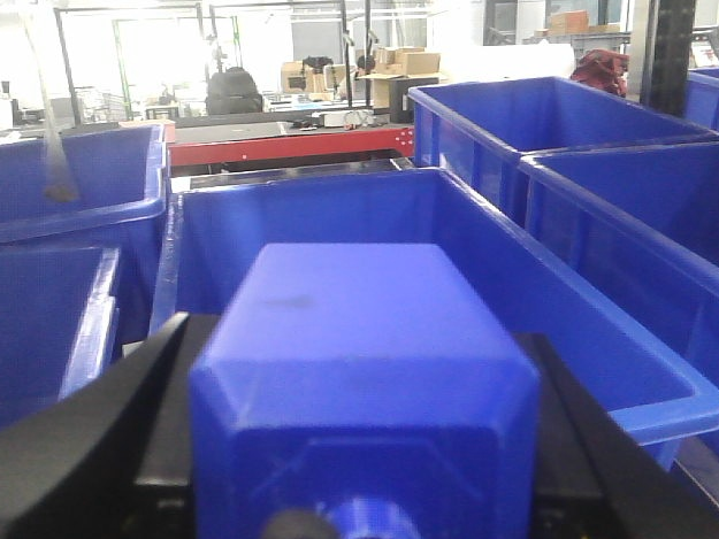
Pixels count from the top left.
Q: In this image, which is closer: the spot at pixel (624,264) or the blue bin at (578,337)? Return JSON.
A: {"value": "blue bin at (578,337)"}
Q: What depth does the camera see the spot at pixel (398,316) at? In cm, please. Return JSON.
A: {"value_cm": 8.7}
Q: How far from the blue bin at (578,337) is the spot at pixel (527,308)? In cm, please. Return JSON.
A: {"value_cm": 9.4}
